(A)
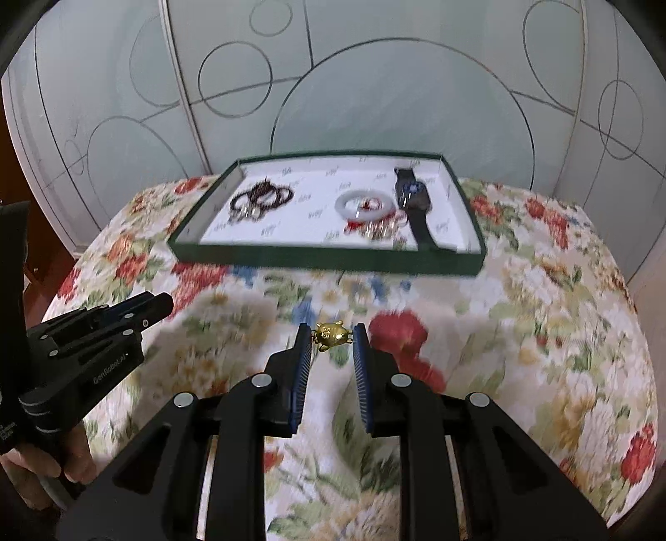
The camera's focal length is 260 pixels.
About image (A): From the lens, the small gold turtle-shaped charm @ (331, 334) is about 4.9 in away.
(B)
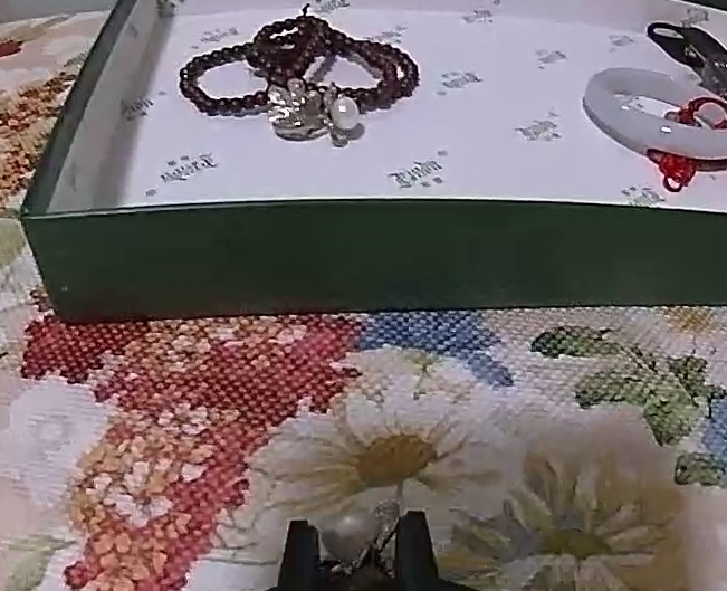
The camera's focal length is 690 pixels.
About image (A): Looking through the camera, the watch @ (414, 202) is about 10.9 in away.
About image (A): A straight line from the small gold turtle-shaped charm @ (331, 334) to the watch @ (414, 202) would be 8.3 in long.
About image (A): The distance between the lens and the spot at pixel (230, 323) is 8.3 in.
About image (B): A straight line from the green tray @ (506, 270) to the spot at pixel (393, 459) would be 2.1 in long.
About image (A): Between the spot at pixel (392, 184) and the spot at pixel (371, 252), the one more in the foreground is the spot at pixel (371, 252).
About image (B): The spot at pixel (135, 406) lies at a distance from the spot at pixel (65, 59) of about 7.9 in.
